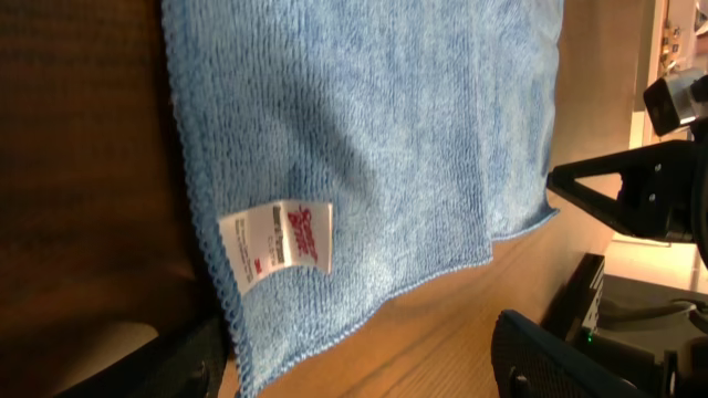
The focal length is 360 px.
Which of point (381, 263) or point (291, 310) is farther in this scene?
point (381, 263)

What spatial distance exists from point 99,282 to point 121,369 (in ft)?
0.08

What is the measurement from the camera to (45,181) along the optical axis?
0.224 ft

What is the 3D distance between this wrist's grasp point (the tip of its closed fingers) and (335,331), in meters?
0.03

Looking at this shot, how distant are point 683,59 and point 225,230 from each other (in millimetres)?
1328

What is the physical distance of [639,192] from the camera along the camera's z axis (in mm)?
258

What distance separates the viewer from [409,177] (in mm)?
153

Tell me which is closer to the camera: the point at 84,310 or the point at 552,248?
the point at 84,310

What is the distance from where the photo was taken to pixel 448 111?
0.558ft

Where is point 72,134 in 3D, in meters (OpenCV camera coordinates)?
(-0.056, -0.013, 0.070)

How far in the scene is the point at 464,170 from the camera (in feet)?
0.60

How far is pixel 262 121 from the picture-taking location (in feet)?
0.33

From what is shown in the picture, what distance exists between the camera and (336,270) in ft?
0.40

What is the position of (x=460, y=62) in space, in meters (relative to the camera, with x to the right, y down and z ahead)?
(0.050, -0.067, 0.174)

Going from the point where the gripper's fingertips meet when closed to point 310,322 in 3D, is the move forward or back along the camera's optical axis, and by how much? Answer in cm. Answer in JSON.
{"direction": "forward", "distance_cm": 2.2}

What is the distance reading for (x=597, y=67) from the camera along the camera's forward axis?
1.398 ft

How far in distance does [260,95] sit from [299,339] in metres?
0.08

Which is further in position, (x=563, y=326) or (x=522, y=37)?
(x=563, y=326)

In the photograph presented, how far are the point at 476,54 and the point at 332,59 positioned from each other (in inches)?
4.12

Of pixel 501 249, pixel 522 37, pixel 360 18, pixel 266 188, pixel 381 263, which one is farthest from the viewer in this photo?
pixel 501 249

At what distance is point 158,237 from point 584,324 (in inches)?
16.59

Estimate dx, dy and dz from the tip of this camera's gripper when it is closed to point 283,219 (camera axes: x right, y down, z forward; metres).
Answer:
(-0.020, -0.028, 0.009)

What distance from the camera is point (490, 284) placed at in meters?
0.24

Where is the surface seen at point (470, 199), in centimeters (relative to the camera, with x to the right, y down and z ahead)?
(5.9, 0.0, 18.8)

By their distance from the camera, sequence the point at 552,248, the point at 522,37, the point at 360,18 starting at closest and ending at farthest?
the point at 360,18, the point at 522,37, the point at 552,248

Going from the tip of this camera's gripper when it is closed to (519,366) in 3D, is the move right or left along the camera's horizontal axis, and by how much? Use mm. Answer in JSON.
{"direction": "right", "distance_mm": 38}

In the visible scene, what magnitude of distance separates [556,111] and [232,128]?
12.44 inches
